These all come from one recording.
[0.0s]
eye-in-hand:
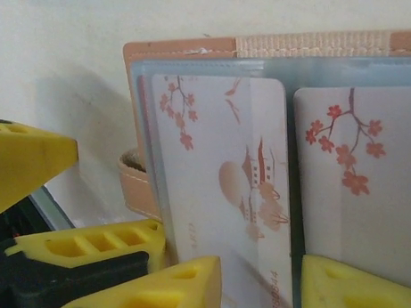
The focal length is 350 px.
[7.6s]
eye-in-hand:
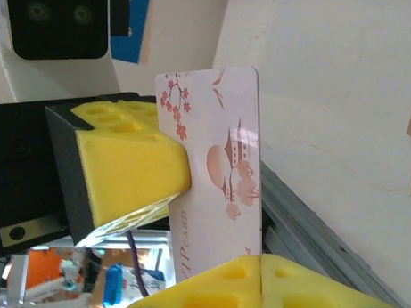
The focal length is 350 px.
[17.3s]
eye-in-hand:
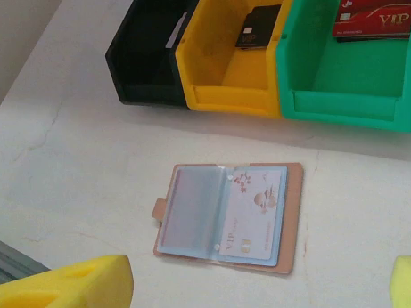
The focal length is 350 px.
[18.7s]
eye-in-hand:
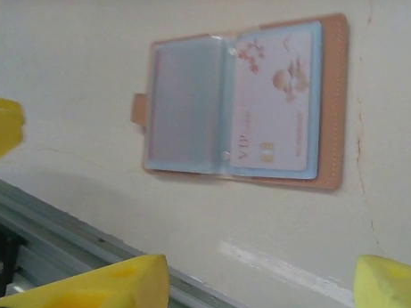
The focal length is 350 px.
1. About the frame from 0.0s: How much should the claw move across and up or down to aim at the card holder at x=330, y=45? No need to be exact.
2 cm to the right / 6 cm up
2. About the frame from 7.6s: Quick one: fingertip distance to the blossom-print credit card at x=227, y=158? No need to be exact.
3 cm
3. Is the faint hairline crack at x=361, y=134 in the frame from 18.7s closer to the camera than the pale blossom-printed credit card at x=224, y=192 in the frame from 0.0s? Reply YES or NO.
NO
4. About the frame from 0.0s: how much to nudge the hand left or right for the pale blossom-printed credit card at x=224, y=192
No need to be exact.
1 cm to the left
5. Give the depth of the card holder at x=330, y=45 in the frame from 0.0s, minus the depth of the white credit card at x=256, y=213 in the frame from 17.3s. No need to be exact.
-26 cm
